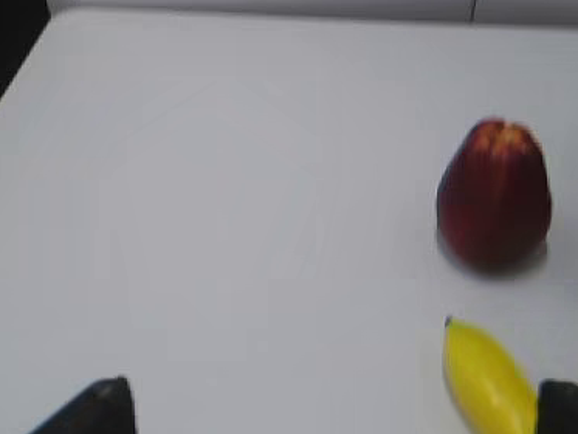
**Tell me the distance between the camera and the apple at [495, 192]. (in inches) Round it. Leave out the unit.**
17

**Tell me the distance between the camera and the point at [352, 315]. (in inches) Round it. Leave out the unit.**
18

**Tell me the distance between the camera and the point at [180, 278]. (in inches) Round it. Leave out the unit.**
19

